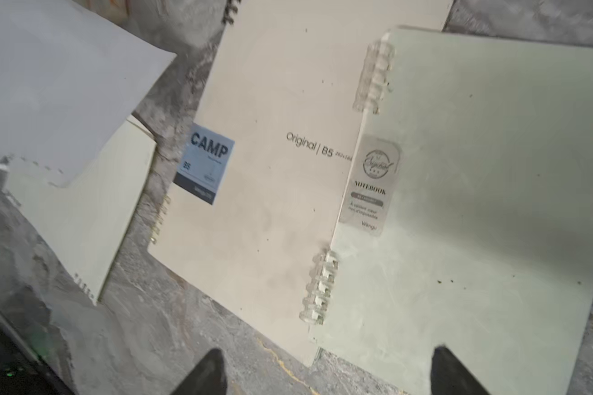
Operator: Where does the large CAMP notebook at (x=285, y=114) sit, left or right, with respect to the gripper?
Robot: Left, no doubt.
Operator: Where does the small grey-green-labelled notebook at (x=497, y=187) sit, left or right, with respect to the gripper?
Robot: Right, no doubt.
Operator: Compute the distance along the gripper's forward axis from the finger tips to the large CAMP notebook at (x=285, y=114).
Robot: It's 19.1 centimetres.
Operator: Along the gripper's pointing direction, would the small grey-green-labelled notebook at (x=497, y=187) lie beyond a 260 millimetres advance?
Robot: No
